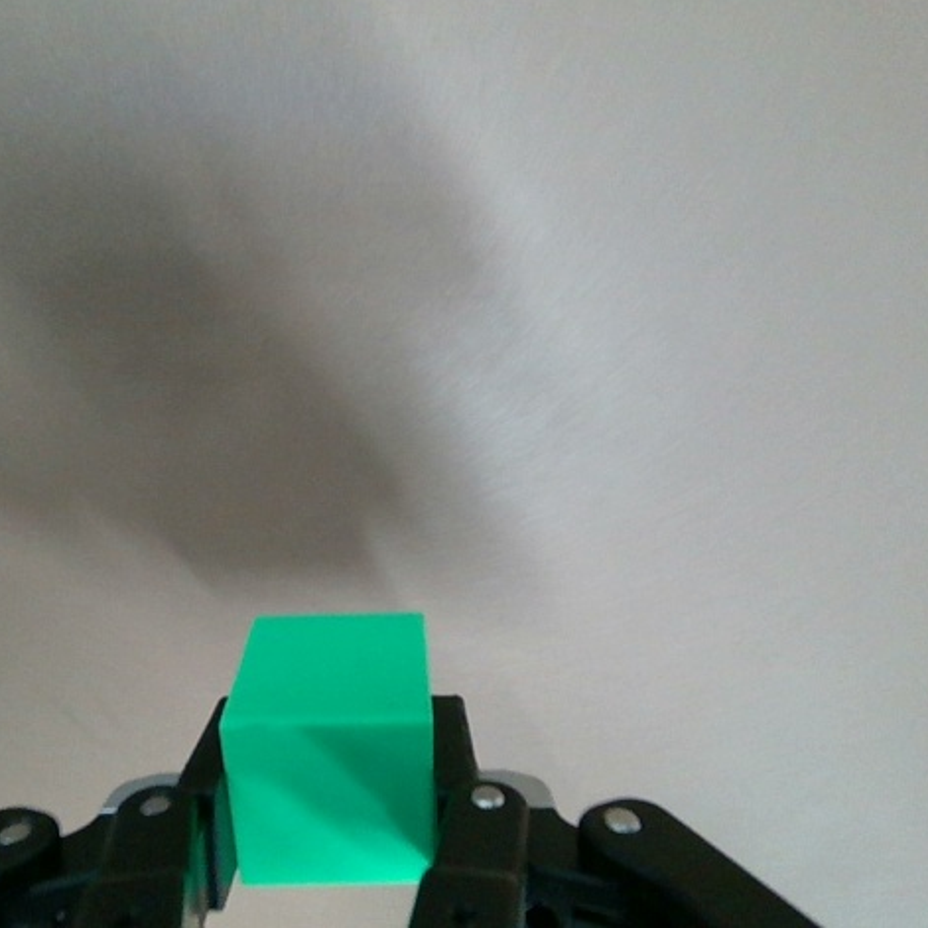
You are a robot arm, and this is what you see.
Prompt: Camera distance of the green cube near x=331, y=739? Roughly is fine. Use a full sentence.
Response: From the viewpoint of this photo, the green cube near x=331, y=739 is 13 cm away.

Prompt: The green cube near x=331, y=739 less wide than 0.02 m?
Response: No.

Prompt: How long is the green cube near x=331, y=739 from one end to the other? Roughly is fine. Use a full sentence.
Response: The length of the green cube near x=331, y=739 is about 5 cm.

